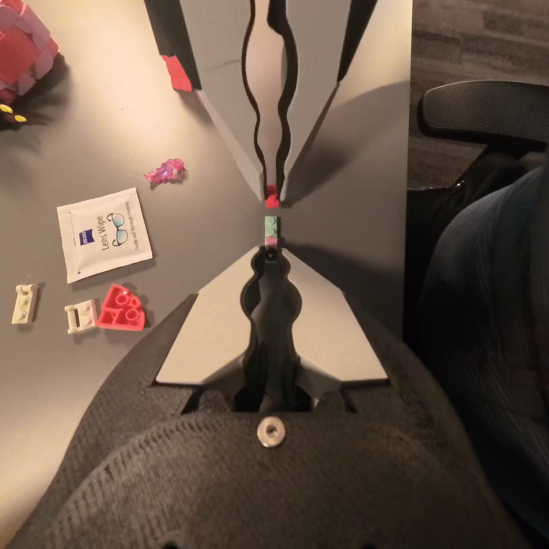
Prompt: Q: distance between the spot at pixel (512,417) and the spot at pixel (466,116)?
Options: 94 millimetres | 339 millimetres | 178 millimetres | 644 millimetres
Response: 339 millimetres

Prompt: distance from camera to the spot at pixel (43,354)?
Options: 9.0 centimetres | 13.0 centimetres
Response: 13.0 centimetres

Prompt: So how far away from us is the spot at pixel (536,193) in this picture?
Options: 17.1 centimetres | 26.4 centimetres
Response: 17.1 centimetres

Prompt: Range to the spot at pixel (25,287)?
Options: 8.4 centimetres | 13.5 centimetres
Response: 13.5 centimetres

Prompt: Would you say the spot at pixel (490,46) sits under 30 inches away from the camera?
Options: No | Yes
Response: No

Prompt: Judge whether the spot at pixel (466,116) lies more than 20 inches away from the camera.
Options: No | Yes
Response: No

